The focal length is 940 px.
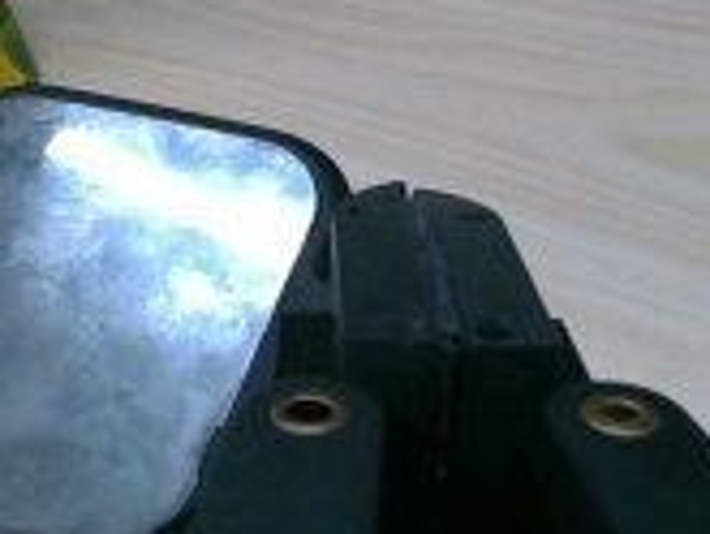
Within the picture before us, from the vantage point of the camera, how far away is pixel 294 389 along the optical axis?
75 mm

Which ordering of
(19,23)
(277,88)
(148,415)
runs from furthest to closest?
(19,23)
(277,88)
(148,415)

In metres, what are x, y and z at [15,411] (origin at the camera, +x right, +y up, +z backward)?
(-0.043, -0.018, -0.118)

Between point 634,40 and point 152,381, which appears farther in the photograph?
point 634,40

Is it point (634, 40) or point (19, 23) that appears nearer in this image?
point (634, 40)

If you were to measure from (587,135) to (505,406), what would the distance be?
188 mm

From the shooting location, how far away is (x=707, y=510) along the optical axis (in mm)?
62

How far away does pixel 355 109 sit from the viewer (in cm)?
27.8

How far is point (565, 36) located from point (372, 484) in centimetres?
24.1

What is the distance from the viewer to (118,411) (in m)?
0.115

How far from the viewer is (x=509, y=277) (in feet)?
0.295

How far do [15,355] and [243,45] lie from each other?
0.202 metres

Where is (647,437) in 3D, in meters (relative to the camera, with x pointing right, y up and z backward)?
(0.021, -0.012, -0.070)

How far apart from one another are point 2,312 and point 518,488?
0.085 metres

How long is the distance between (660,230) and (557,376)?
0.163 metres

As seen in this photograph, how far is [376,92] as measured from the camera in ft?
0.922

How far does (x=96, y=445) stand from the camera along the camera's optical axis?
111 millimetres

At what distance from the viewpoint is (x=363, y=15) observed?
0.307m

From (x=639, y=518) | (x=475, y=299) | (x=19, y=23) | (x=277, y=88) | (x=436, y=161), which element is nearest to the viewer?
(x=639, y=518)

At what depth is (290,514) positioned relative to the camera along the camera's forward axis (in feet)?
0.201

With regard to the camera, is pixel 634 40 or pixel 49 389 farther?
pixel 634 40

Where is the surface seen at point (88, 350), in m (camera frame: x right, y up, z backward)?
(-0.036, -0.011, -0.124)

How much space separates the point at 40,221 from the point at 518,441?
0.097m
